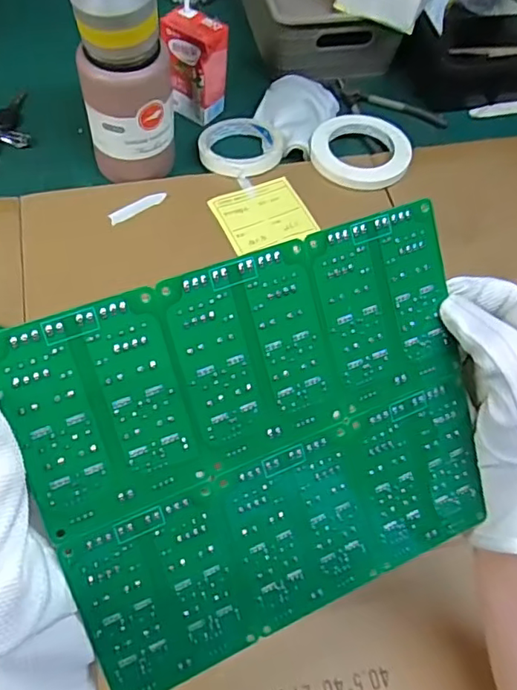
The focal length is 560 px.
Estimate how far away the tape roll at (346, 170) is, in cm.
64.8
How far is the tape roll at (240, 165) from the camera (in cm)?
63.8
